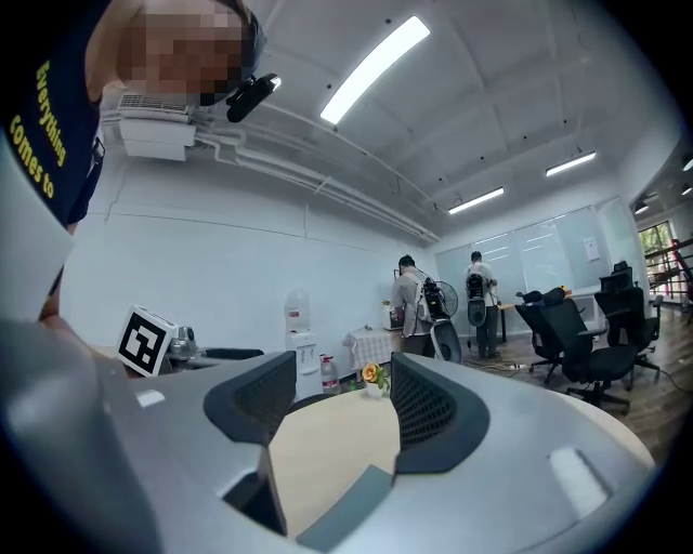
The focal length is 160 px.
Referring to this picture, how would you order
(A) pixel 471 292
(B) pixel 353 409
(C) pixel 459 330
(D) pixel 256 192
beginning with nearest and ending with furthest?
(B) pixel 353 409, (D) pixel 256 192, (A) pixel 471 292, (C) pixel 459 330

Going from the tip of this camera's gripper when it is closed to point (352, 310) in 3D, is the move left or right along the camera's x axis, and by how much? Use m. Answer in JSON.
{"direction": "right", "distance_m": 0.121}

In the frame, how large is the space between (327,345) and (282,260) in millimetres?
1304

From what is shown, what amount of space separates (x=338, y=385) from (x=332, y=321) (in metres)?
0.853

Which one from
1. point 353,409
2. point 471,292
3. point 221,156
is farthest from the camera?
point 471,292

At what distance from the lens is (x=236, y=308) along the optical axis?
5.176ft

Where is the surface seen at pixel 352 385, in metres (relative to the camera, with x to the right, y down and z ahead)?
(0.086, 1.329, 1.706)

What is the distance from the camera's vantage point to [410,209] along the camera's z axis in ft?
12.930

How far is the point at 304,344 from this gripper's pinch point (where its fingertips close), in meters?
1.794

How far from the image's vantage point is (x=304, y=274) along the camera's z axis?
7.108ft

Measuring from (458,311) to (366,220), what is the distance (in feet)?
10.796

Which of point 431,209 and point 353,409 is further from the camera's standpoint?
point 431,209

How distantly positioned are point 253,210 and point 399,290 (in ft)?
6.618

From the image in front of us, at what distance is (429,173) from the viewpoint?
2.984m

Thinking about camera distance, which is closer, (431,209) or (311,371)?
(311,371)

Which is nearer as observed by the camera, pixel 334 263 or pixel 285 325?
pixel 285 325

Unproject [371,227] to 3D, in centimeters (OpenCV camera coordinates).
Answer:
(55.0, -94.6, 324.9)

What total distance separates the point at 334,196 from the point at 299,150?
3.419ft

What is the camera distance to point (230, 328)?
4.890 feet

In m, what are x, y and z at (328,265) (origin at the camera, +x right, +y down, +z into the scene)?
(-0.248, -0.122, 2.422)

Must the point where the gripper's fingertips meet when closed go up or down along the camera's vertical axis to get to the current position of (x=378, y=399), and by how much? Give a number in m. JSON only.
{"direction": "down", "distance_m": 0.454}

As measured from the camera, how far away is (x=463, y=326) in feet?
11.576

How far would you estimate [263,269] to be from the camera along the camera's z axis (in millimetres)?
1847

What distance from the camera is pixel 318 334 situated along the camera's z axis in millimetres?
2091

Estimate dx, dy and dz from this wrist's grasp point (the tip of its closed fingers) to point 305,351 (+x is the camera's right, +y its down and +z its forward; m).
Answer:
(-0.428, 0.807, 1.575)

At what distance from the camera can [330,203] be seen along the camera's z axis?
271.9 centimetres

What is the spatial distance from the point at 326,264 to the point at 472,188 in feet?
13.061
